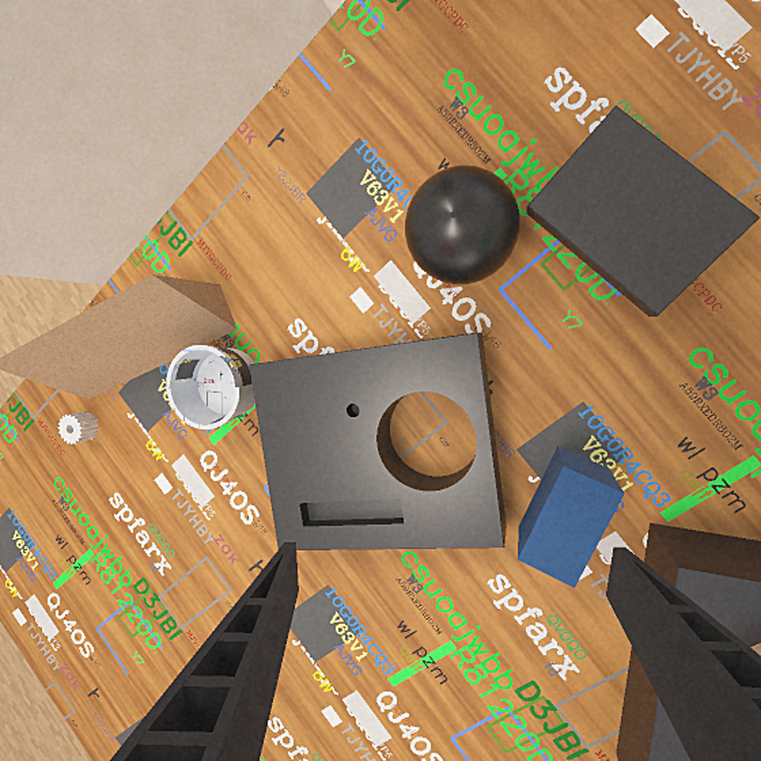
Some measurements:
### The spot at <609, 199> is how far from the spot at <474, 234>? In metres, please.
0.07

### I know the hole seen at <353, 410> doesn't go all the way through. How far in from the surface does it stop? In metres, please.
0.01

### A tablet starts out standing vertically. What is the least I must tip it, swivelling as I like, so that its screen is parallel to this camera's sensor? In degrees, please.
73

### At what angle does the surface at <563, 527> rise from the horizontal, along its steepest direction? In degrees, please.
0

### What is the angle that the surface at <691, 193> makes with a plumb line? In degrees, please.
90

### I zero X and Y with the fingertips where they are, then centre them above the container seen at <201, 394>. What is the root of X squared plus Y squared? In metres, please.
0.17

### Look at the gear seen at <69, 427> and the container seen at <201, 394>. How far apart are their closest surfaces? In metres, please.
0.09

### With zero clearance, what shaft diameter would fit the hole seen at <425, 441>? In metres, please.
0.05

